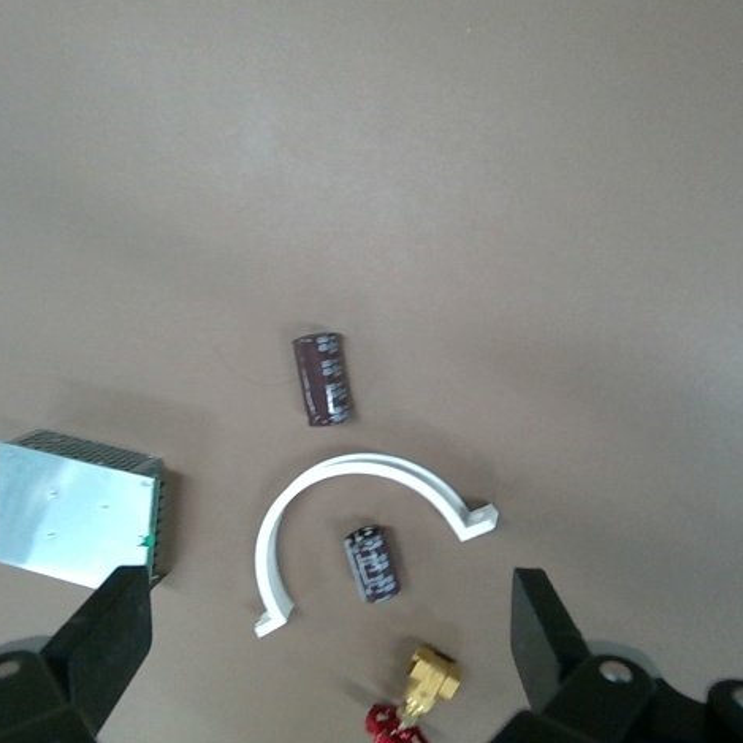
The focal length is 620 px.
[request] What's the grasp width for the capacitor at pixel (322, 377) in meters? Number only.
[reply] 0.033
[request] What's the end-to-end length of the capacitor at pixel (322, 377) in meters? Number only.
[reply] 0.063
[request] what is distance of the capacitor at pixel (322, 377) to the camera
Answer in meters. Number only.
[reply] 0.412
